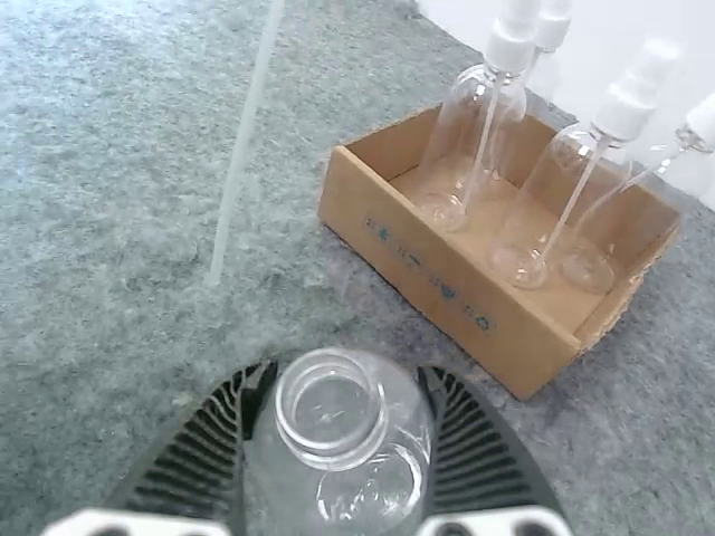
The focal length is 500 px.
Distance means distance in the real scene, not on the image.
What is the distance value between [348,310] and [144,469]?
18.6 centimetres

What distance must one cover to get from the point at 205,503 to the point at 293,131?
0.311 meters

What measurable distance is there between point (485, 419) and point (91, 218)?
0.244 meters

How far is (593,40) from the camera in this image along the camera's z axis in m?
0.442

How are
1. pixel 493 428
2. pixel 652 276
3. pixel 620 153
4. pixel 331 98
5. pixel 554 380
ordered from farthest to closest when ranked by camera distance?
pixel 331 98, pixel 652 276, pixel 554 380, pixel 620 153, pixel 493 428

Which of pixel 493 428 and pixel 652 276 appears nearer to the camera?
pixel 493 428

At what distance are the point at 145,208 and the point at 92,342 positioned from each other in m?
0.088

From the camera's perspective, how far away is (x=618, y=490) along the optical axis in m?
0.238

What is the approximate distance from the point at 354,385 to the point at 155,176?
0.231 metres

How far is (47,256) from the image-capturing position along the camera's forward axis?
24.5 centimetres

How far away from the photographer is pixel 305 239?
0.294 meters

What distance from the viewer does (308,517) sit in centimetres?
10.8

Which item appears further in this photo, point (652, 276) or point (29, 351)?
point (652, 276)

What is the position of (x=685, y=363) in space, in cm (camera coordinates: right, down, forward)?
(19.1, 5.7, 30.3)

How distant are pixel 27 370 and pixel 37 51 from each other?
0.841ft

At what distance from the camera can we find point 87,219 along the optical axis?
0.266m

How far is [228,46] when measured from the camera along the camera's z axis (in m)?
0.416

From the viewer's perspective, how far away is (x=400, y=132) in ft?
1.026

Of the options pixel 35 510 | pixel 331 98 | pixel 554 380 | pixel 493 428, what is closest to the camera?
pixel 493 428

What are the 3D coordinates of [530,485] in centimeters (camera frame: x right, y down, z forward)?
(2.6, 3.5, 8.3)

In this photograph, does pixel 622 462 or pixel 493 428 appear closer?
pixel 493 428

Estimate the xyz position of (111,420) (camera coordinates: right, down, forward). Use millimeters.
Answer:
(-103, 61, 204)

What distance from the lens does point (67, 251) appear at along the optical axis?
0.250 m
